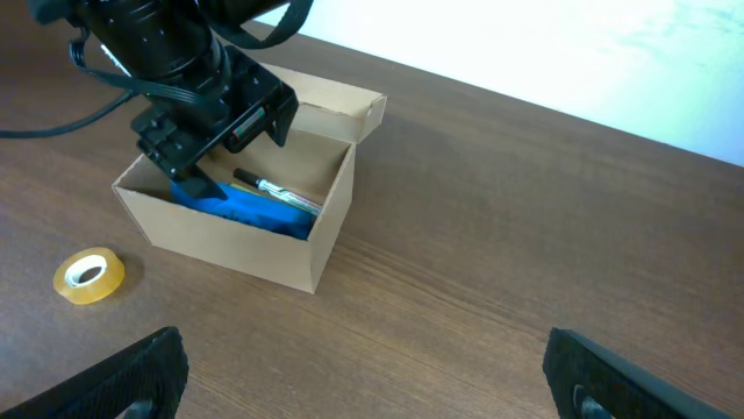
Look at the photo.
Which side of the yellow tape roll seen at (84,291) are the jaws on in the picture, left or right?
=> Right.
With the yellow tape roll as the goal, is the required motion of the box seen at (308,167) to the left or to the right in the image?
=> Left.
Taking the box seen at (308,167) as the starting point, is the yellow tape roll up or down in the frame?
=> Down.
